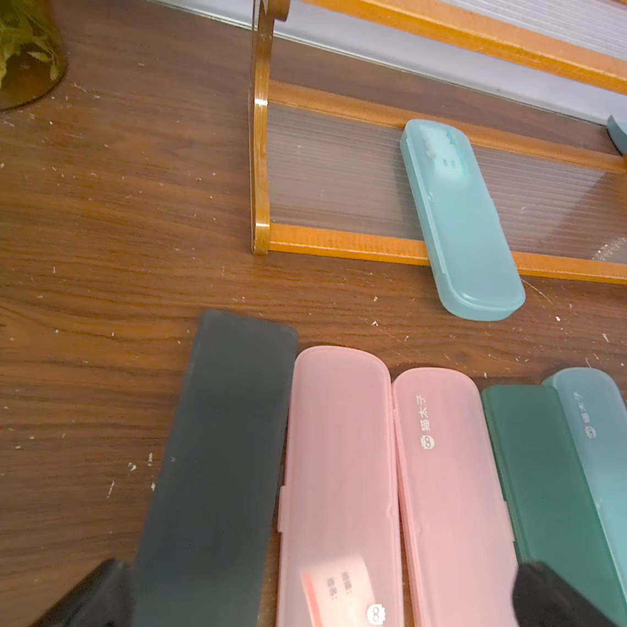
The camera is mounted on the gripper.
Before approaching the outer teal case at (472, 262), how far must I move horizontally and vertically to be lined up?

11.9cm right, then 1.0cm up

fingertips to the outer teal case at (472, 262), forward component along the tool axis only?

25.7cm

